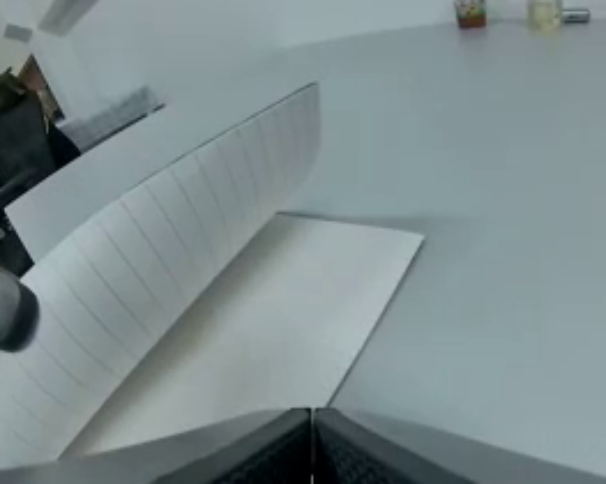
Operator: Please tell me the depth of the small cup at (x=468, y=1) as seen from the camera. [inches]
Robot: 24.6 in
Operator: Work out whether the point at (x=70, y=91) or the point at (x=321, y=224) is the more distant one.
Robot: the point at (x=70, y=91)
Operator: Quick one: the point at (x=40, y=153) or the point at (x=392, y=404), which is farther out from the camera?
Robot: the point at (x=40, y=153)
